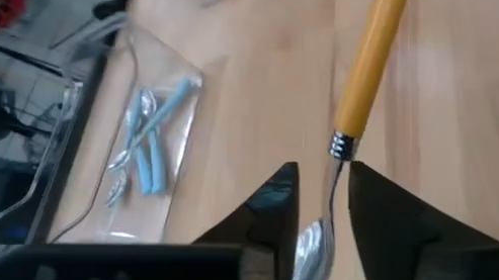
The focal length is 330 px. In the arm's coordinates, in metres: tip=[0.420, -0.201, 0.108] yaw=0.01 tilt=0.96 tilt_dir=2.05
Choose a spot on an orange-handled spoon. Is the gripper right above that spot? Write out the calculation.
Orange-handled spoon: at (372, 49)
Spot straight below the gripper: (413, 228)
Error right in the image ≈ 0.026 m (measured parallel to the ground, though from here the point appears left of the landing spot)
Error up in the image ≈ 0.036 m
Image right, in the arm's axes = (cos(yaw), sin(yaw)) = (cos(0.01), sin(0.01)) = (1.000, 0.010)
Image up, in the arm's axes = (-sin(yaw), cos(yaw)) = (-0.010, 1.000)
Move = error right × image right + error up × image up = 0.026 × (1.000, 0.010) + 0.036 × (-0.010, 1.000) = (0.026, 0.036) m
Goal = tip + move = (0.420, -0.201) + (0.026, 0.036) = (0.446, -0.165) m
Distance to move = √(0.026² + 0.036²) = 0.044 m
Lined up (within 0.02 m)? 0.044 ≥ 0.02, so no
